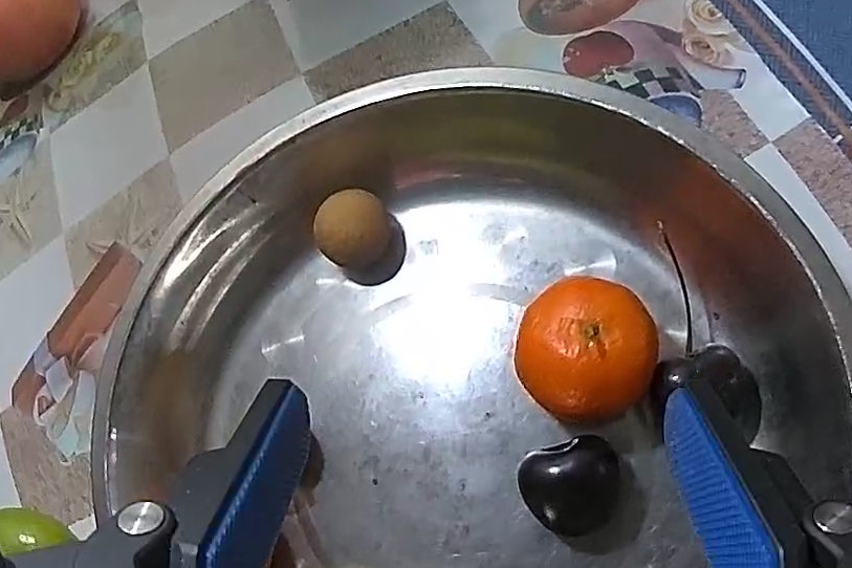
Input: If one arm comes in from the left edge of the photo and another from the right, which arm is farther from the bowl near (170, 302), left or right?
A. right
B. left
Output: A.
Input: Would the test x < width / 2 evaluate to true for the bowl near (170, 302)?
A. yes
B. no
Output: A.
